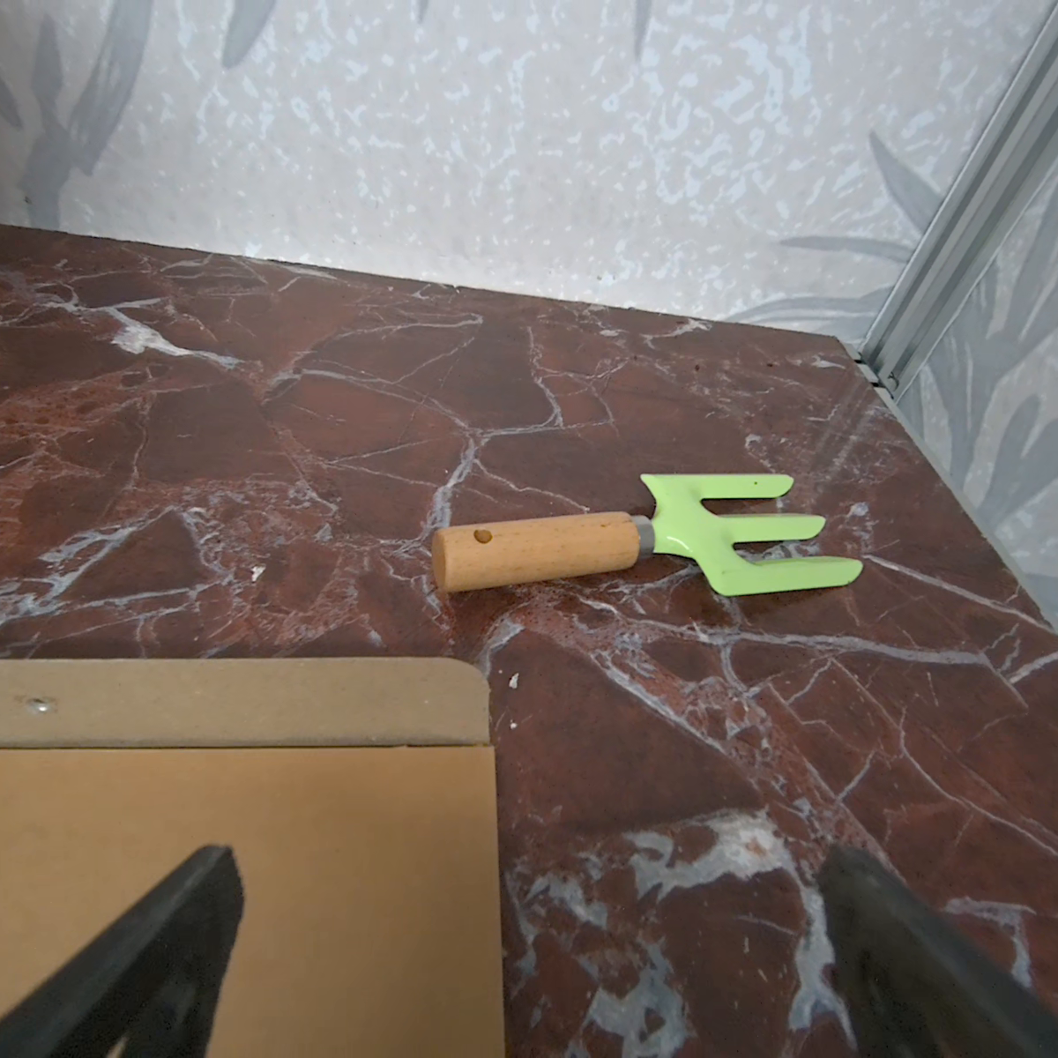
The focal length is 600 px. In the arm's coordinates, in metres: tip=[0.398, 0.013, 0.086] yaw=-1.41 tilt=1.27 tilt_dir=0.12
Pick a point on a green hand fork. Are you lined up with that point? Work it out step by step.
Green hand fork: at (651, 545)
Going straight down, the gripper lands at: (490, 987)
Error right in the image: about 0.058 m
Error up in the image: about 0.140 m
Image right, in the arm's axes = (cos(yaw), sin(yaw)) = (cos(-1.41), sin(-1.41)) = (0.160, -0.987)
Image up, in the arm's axes = (-sin(yaw), cos(yaw)) = (0.987, 0.160)
Move = error right * image right + error up * image up = 0.058 * (0.160, -0.987) + 0.140 * (0.987, 0.160) = (0.147, -0.035) m
Target = tip + move = (0.398, 0.013) + (0.147, -0.035) = (0.545, -0.022) m
Length of the move = sqrt(0.147^2 + (-0.035)^2) = 0.151 m
Lined up (within 0.02 m)? 0.151 >= 0.02, so no
